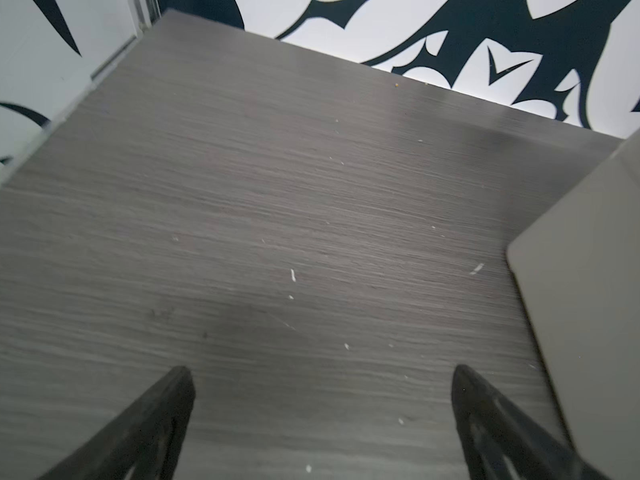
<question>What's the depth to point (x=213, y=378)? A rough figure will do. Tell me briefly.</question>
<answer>7 in.</answer>
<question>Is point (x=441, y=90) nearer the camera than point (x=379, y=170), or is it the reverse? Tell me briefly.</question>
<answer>Point (x=379, y=170) is closest.</answer>
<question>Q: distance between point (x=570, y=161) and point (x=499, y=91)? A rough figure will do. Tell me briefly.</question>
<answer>It comes to 7 in.</answer>
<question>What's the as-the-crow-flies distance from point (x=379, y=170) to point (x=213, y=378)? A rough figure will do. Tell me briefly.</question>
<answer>approx 10 in</answer>
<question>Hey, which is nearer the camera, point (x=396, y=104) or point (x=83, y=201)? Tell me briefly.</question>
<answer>Should be point (x=83, y=201).</answer>
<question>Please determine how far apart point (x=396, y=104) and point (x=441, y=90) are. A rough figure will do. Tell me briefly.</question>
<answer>Roughly 5 in.</answer>
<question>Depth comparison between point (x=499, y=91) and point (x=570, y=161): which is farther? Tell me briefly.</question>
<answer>That would be point (x=499, y=91).</answer>
